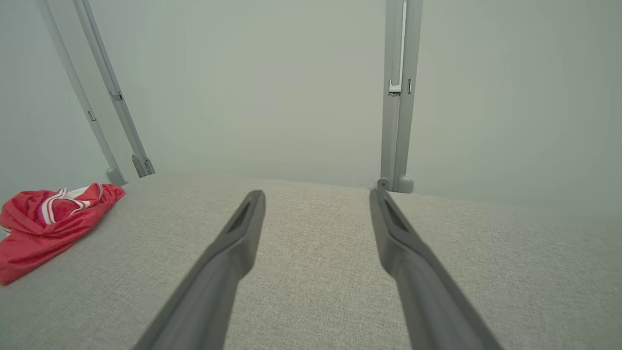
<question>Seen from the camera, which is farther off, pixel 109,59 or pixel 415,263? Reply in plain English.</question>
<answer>Between pixel 415,263 and pixel 109,59, the one that lies farther from the camera is pixel 109,59.</answer>
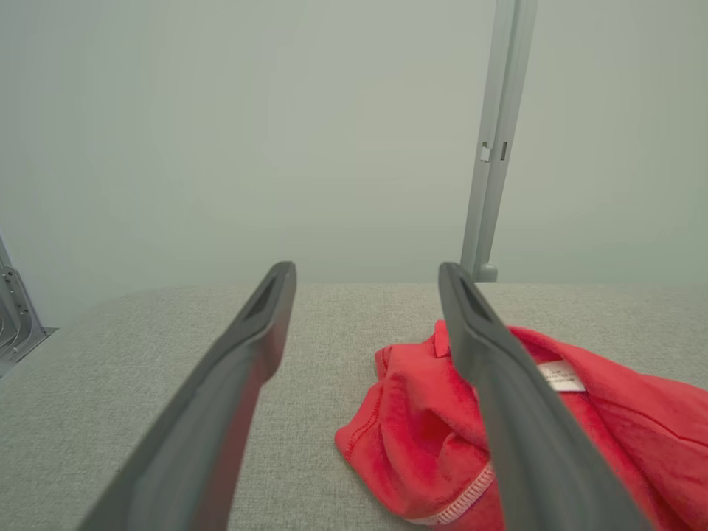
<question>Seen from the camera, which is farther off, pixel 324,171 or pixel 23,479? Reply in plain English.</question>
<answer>Between pixel 23,479 and pixel 324,171, the one that lies farther from the camera is pixel 324,171.</answer>
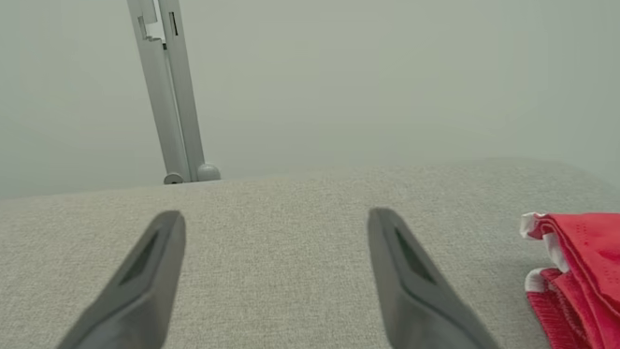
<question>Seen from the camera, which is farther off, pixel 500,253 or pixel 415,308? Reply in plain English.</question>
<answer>Between pixel 415,308 and pixel 500,253, the one that lies farther from the camera is pixel 500,253.</answer>
